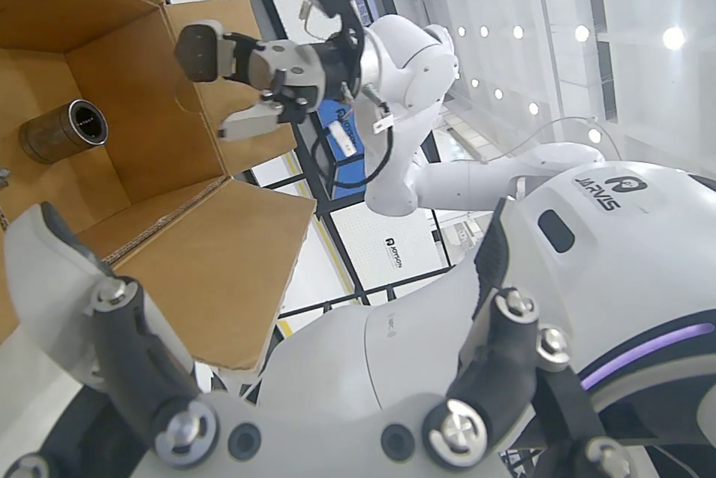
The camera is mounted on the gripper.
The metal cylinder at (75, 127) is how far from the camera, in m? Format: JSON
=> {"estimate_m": 0.356}
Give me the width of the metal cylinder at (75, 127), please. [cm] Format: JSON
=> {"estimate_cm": 4.8}
